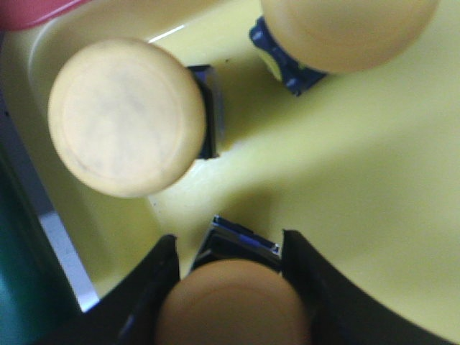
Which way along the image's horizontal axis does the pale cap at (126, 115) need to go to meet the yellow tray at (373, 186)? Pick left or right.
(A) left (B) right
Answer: (B) right
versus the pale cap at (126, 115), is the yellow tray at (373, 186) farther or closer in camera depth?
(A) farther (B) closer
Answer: (A) farther
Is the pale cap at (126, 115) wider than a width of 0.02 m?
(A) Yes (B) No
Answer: (A) Yes
